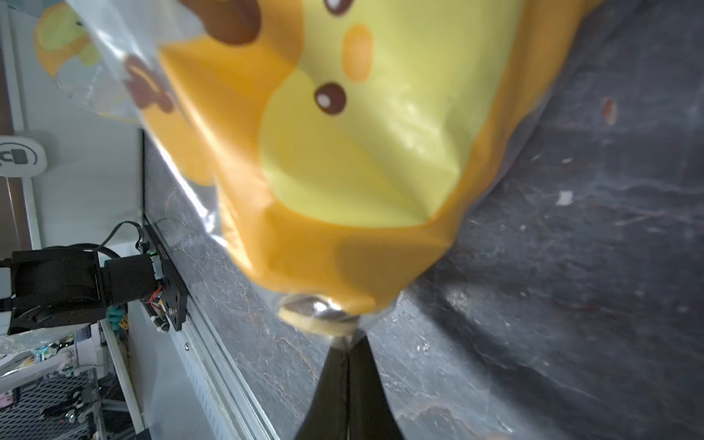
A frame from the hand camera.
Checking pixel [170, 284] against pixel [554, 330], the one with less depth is pixel [554, 330].
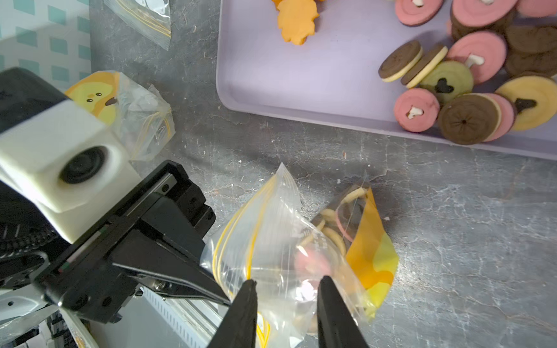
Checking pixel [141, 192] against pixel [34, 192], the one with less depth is pixel [34, 192].
